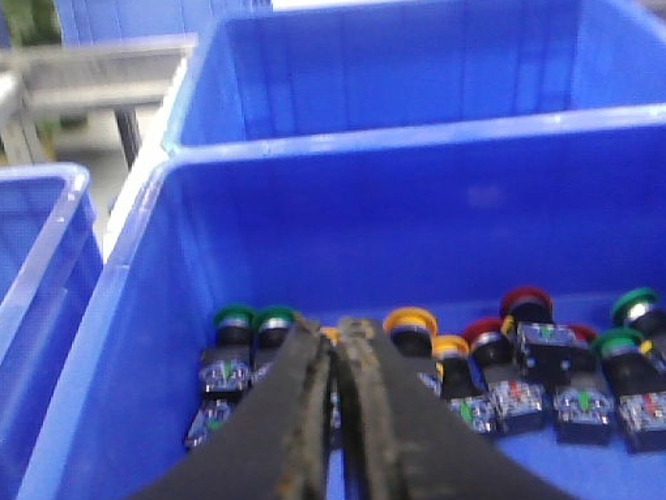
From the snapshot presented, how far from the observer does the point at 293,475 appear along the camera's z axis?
7.3 centimetres

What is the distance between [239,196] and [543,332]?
0.23 metres

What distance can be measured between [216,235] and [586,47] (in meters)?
0.48

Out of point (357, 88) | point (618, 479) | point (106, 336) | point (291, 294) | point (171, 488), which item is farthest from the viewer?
point (357, 88)

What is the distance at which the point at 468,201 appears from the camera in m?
0.47

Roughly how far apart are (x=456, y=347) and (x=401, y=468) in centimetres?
40.6

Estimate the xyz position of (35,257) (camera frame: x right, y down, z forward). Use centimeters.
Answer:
(-17.1, 0.4, 37.2)

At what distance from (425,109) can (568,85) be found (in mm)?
170

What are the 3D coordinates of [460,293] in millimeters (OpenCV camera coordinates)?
(103, 35, 523)

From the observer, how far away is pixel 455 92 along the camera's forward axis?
2.504 feet

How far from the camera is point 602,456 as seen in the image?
16.56 inches

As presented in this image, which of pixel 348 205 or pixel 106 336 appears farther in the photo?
pixel 348 205

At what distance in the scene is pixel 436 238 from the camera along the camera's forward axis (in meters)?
0.49

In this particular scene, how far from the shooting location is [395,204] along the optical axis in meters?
0.47

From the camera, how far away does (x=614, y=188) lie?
0.46 metres

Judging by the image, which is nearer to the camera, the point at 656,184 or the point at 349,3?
the point at 656,184

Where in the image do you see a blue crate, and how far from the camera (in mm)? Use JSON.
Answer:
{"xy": [110, 363], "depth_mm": 317}

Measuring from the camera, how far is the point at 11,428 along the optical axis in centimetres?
30.8
